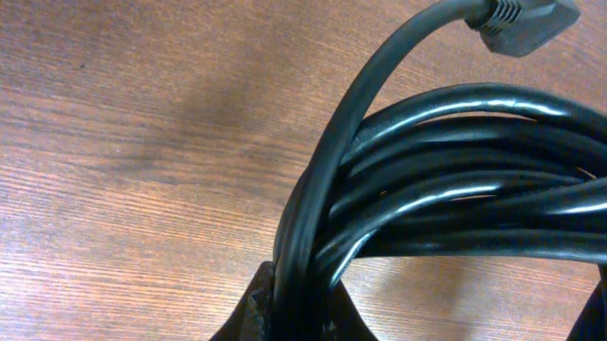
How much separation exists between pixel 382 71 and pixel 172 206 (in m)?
0.15

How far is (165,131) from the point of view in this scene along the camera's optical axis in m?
0.18

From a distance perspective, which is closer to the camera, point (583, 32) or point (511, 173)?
point (511, 173)

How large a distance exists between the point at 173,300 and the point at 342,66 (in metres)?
0.18

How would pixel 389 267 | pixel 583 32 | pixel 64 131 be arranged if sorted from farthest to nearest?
pixel 583 32
pixel 389 267
pixel 64 131

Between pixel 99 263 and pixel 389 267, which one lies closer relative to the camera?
pixel 99 263

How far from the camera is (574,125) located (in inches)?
3.25

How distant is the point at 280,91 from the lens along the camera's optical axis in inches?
7.69

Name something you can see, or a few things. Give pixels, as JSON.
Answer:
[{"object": "cords", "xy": [446, 180]}]

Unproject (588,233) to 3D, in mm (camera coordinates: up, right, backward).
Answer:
(-15, 67, -72)

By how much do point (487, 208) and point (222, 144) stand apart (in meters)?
0.15

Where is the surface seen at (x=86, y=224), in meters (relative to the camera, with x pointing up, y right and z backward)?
(-0.030, -0.121, -0.170)

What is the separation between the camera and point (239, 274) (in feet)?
0.65

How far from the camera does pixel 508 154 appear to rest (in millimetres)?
83

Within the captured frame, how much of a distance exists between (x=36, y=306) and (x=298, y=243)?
0.18 m

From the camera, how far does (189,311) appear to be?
7.47 inches

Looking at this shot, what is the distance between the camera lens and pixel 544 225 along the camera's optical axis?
7.3 centimetres

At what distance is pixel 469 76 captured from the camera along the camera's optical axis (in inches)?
9.25
